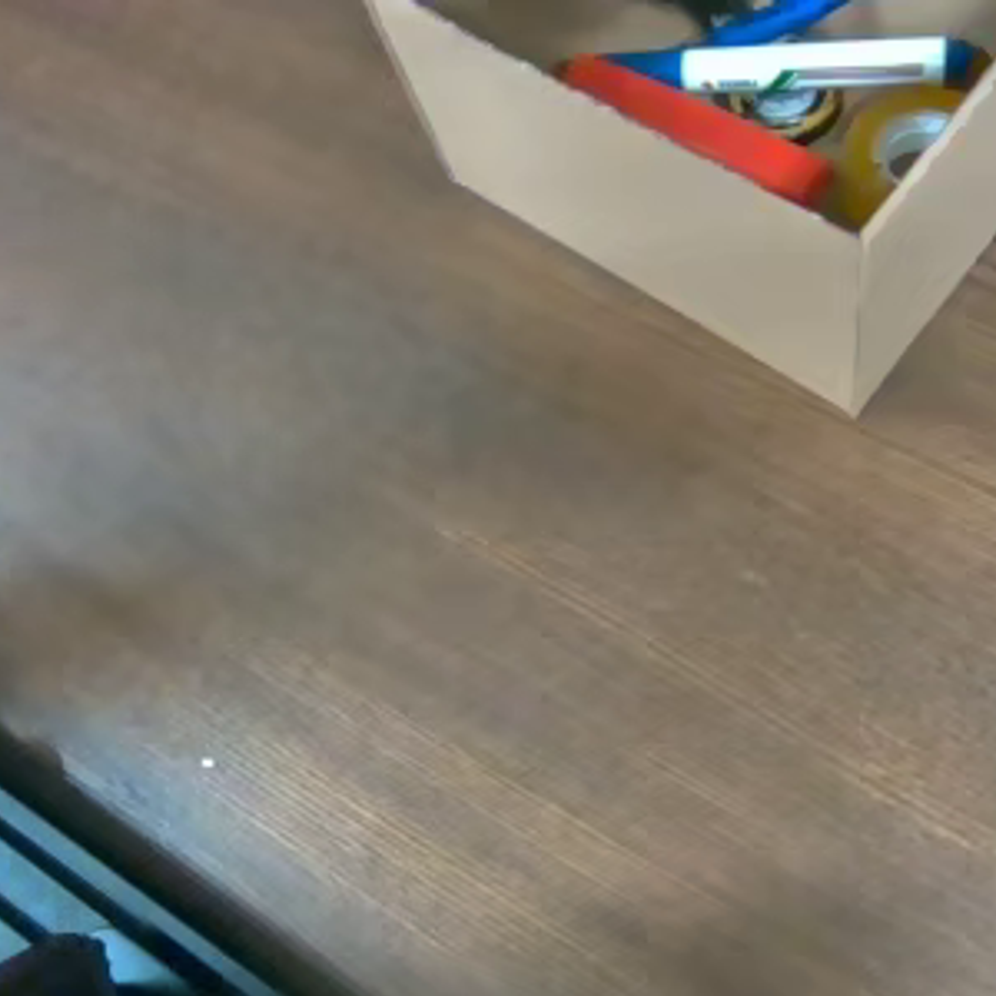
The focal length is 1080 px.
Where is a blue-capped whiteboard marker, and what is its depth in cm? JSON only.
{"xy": [881, 61], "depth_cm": 37.7}
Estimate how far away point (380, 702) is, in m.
0.37
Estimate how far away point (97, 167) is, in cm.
47.0
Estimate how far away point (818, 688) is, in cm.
34.9
